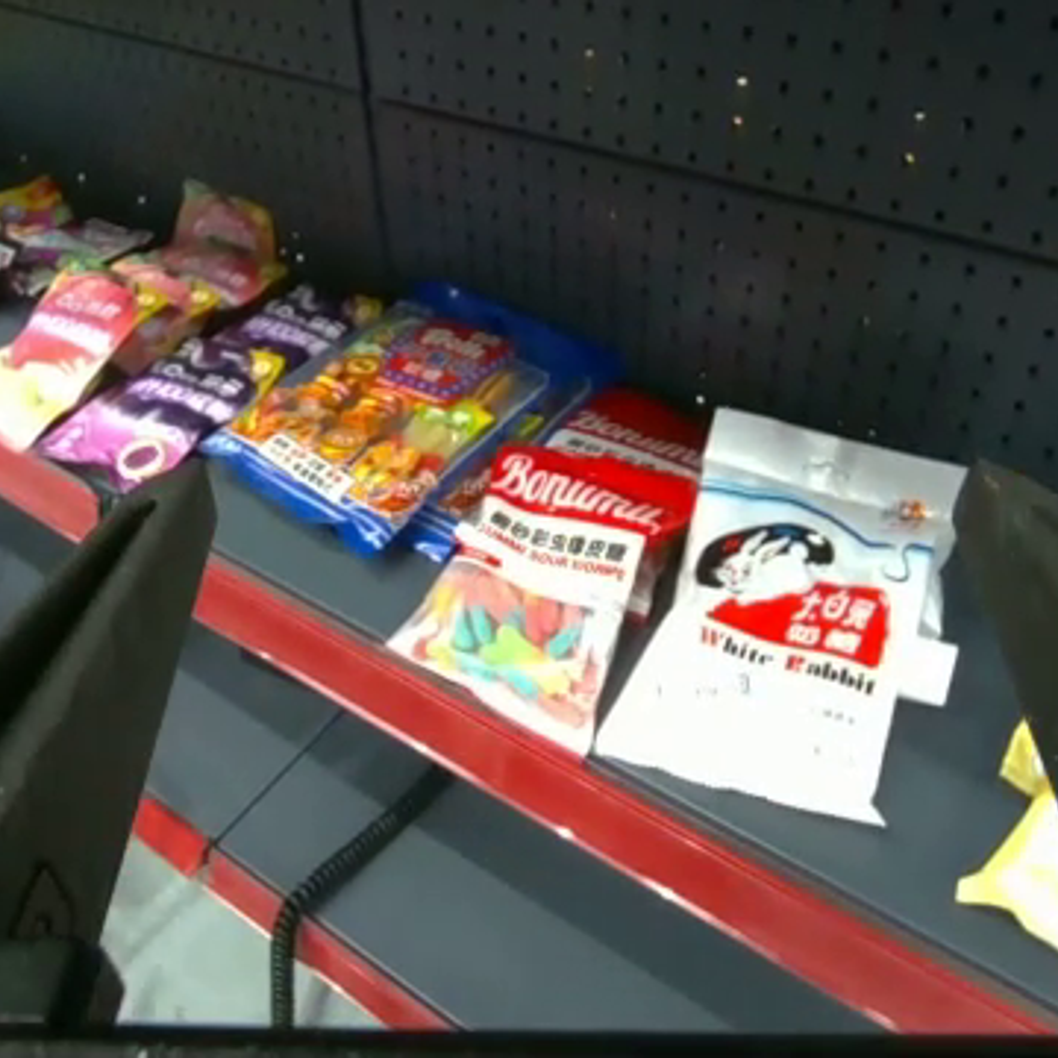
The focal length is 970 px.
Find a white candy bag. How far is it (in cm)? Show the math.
Position in the image: (792, 645)
Edges: (680, 582), (946, 657)
Size in the image = √((946 − 680)² + (657 − 582)²) = 276 px
Real size ≈ 14.0 cm
Distance = focal length × real size ÷ size in the image = 970 × 14.0 ÷ 276 = 49.2 cm
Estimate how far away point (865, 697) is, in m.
0.481
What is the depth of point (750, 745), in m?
0.481
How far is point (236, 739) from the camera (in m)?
0.990
